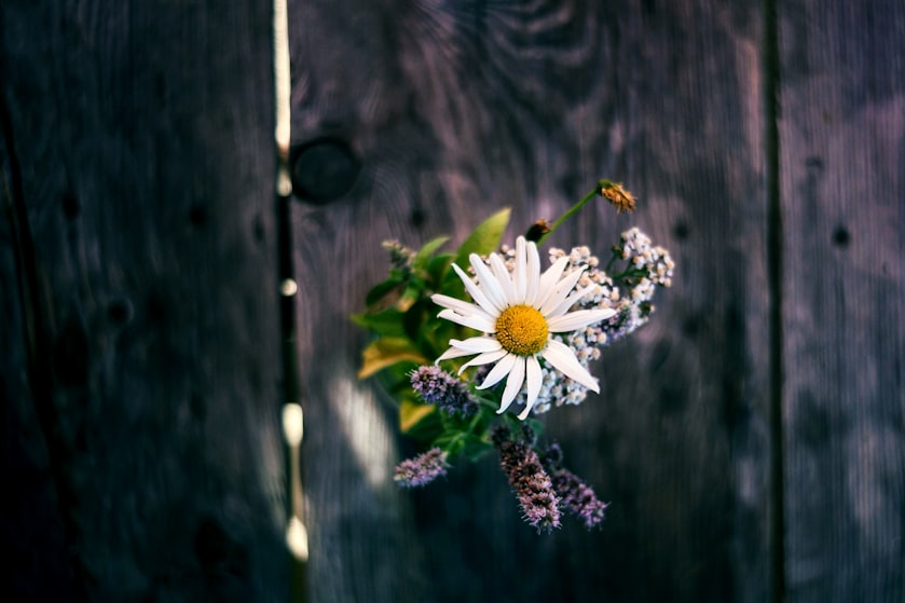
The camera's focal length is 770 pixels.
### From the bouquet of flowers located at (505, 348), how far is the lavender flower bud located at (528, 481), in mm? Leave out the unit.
41

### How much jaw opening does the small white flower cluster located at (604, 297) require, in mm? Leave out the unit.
51

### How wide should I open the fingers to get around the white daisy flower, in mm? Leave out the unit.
55

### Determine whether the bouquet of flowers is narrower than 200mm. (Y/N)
Y

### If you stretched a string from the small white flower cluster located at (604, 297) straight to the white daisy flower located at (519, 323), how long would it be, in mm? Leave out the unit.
28

